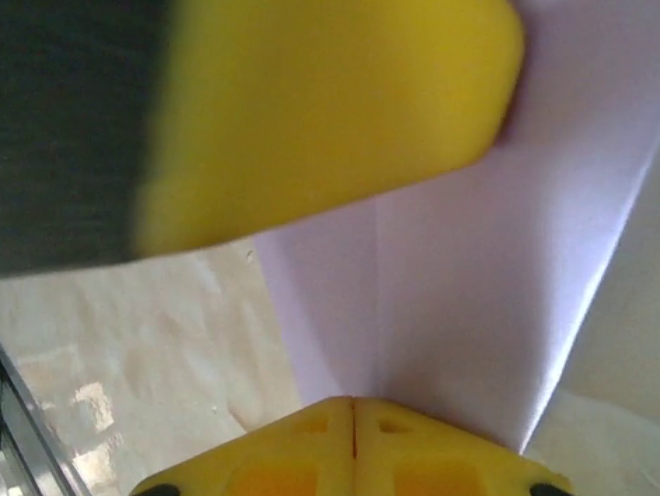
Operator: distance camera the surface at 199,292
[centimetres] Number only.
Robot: 13.3
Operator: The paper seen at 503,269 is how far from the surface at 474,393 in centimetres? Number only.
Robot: 2.0
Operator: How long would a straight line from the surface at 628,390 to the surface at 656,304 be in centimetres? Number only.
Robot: 1.1
